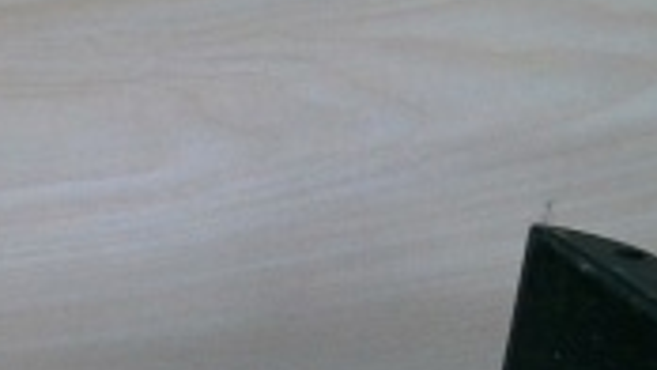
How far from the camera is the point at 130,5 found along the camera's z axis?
240 mm

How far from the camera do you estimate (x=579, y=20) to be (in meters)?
0.239

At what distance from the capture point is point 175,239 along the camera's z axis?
0.213 meters

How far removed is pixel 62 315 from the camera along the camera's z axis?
205 millimetres

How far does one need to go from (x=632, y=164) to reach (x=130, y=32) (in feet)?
0.447

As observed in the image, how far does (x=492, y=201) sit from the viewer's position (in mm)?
219

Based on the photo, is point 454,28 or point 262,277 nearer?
point 262,277

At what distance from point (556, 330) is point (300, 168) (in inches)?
4.82

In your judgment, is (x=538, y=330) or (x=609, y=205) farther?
(x=609, y=205)

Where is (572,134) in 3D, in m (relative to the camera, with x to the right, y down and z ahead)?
(0.059, -0.012, 0.226)

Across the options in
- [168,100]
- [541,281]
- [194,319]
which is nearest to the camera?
[541,281]

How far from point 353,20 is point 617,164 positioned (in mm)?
77

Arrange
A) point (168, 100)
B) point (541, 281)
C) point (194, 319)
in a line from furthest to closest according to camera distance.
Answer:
point (168, 100) → point (194, 319) → point (541, 281)

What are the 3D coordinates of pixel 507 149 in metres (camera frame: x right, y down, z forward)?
(0.044, -0.008, 0.225)

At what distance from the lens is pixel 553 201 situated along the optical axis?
21.9 centimetres

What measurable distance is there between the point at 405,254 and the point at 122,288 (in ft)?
0.238

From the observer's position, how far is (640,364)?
0.304 ft

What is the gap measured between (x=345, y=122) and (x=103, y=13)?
0.078 metres

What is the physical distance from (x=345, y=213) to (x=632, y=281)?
12.3 cm

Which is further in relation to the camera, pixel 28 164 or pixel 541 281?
pixel 28 164

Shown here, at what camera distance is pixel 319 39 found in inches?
9.29

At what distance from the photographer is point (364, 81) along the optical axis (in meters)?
0.231

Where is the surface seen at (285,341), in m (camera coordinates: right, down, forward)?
(-0.011, 0.039, 0.204)
